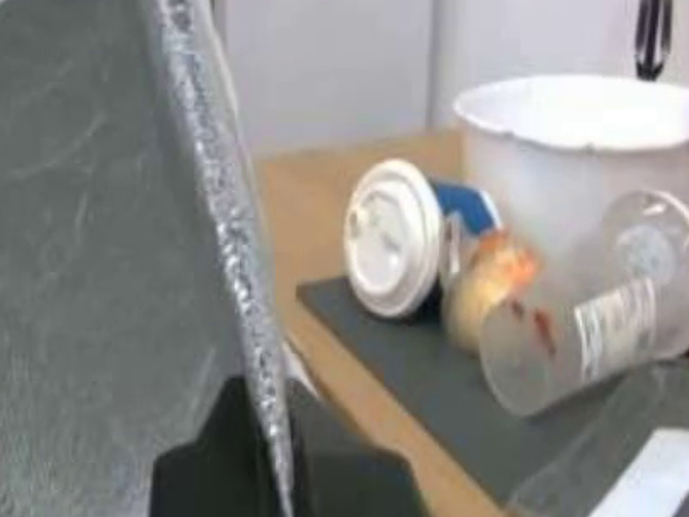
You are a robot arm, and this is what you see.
The image puts the spot at 242,261 at a depth of 0.134 m.
The distance from the camera to the spot at 398,237 minus the distance to the spot at 521,325 comes out to 0.106 m.
Relative to the camera, the spot at 596,329 sits at a depth of 0.529 m.
The depth of the spot at 28,208 is 0.195 m.
The 3D distance between the spot at 60,143 and the spot at 242,261 comes to 0.081 m.
The Euclidean distance from the spot at 26,203 to the spot at 28,208 measures 0.001 m.
The camera sees the spot at 60,143 at a depth of 0.193 m.
